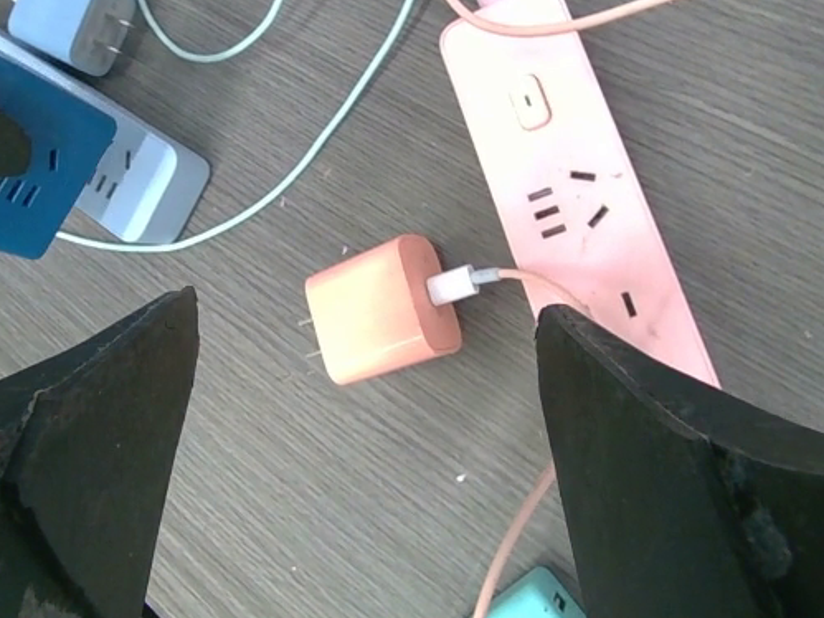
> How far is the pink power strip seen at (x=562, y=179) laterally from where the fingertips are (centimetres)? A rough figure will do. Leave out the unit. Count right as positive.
6
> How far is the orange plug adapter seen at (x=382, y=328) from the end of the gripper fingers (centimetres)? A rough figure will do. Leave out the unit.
9
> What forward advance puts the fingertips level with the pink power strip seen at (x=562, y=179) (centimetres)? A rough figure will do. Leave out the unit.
8
